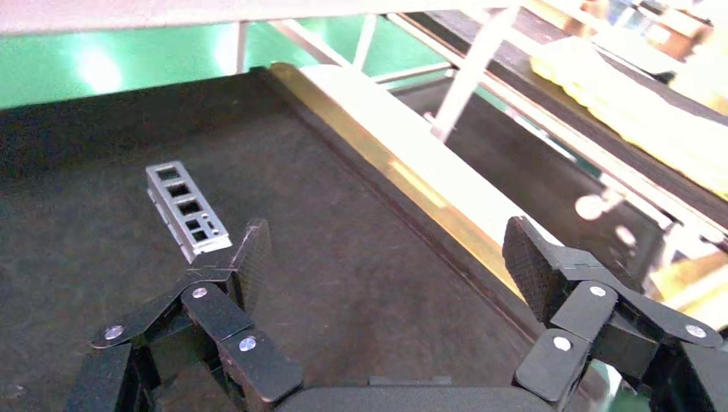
The bronze rail seen at <403, 184> and the spot at <470, 191> differ in depth, and the closer of them is the bronze rail seen at <403, 184>.
By my estimate, the spot at <474, 75> is 26.7 in from the camera.
In this photo, of the spot at <614, 101> and the spot at <496, 286>, the more distant one is the spot at <614, 101>.
The depth of the spot at <571, 324> is 3.5 in.
